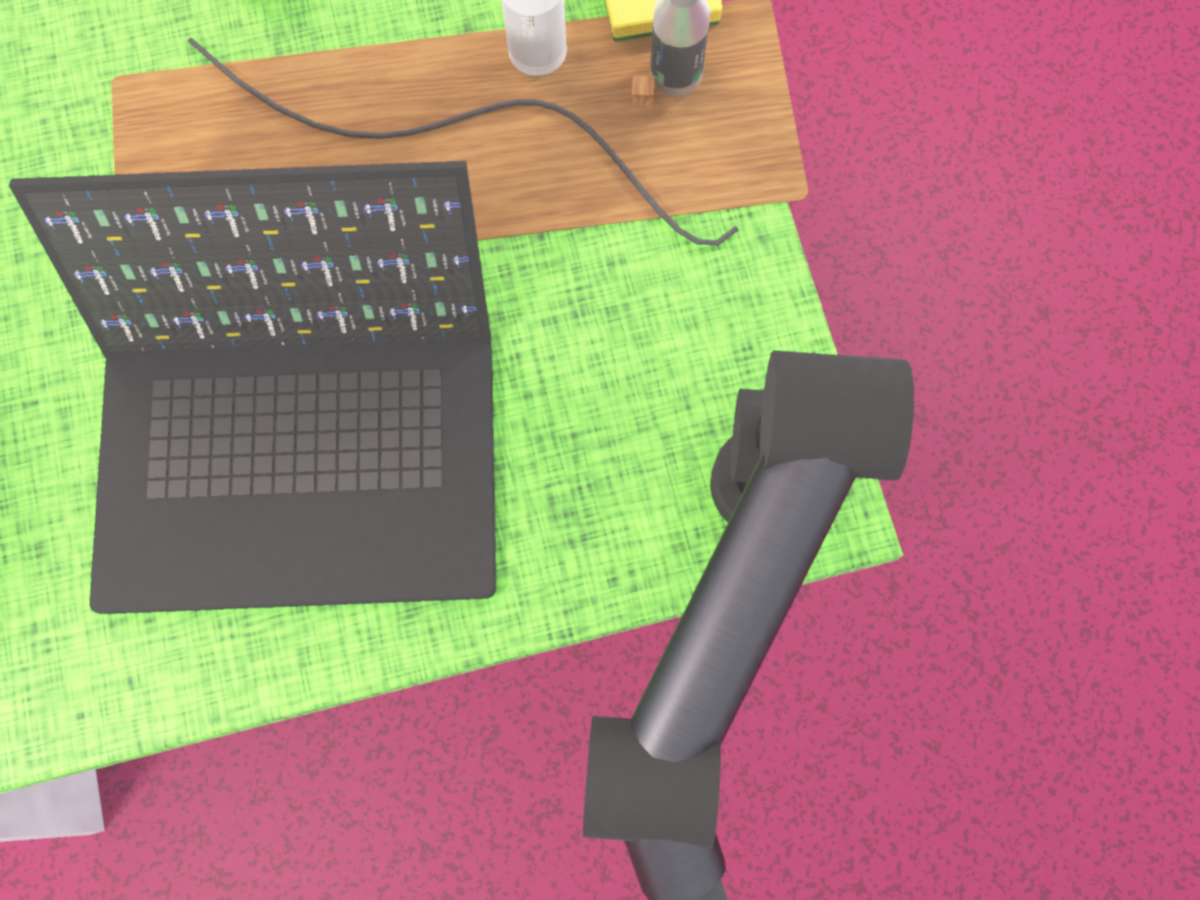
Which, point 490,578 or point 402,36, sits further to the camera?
point 402,36

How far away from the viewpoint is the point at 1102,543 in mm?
1766

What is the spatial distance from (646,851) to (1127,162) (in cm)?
154.7

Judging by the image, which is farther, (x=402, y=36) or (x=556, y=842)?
(x=556, y=842)

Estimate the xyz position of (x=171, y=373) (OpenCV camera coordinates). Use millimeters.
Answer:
(-393, -70, 1157)

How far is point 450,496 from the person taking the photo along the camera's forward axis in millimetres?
1124

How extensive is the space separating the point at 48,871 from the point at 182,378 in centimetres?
87.0

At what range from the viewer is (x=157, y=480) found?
1130 mm

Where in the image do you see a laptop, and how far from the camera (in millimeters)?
(282, 383), 1152 millimeters

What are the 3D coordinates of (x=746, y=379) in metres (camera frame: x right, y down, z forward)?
(0.135, -0.065, 1.164)

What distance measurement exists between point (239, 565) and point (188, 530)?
57 millimetres

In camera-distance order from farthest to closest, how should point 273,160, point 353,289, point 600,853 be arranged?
point 600,853 → point 273,160 → point 353,289

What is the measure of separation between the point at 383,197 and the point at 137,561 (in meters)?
0.395

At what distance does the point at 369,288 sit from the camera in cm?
109.4

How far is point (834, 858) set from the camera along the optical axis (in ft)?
5.437

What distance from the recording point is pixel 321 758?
66.74 inches

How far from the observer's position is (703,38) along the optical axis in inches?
45.74

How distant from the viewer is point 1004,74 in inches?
77.26
